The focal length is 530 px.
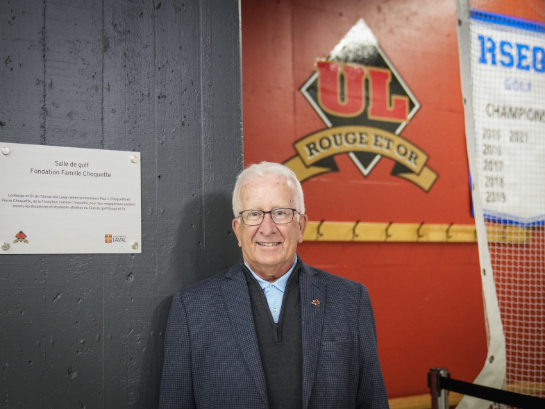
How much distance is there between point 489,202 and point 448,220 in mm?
284

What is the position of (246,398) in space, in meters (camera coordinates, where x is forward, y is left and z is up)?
(1.46, 0.07, -0.54)

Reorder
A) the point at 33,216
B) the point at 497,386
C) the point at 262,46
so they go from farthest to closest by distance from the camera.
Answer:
the point at 262,46 → the point at 497,386 → the point at 33,216

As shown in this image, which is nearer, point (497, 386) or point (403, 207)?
point (497, 386)

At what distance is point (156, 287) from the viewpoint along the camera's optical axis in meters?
1.63

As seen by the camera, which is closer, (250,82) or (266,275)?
(266,275)

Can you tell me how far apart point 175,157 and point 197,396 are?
0.73 meters

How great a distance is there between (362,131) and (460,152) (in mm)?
783

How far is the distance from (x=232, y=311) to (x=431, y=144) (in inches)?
89.6

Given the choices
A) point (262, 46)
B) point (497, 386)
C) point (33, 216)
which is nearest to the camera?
point (33, 216)

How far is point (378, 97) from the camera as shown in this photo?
3254 mm

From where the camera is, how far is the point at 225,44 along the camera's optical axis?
1.80m

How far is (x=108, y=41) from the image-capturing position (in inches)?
63.3

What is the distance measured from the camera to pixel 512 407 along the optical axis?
11.0 ft

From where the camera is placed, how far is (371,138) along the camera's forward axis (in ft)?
10.5

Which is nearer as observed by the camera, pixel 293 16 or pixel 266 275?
pixel 266 275

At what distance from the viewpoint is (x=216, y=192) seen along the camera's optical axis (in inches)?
68.9

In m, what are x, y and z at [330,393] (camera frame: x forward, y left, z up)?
(1.51, -0.17, -0.54)

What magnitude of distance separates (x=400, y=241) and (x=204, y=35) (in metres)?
1.95

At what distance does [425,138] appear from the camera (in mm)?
3387

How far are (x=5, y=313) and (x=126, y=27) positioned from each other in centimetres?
92

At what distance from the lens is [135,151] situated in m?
1.62

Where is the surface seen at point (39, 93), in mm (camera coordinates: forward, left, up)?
(1498, 668, 319)
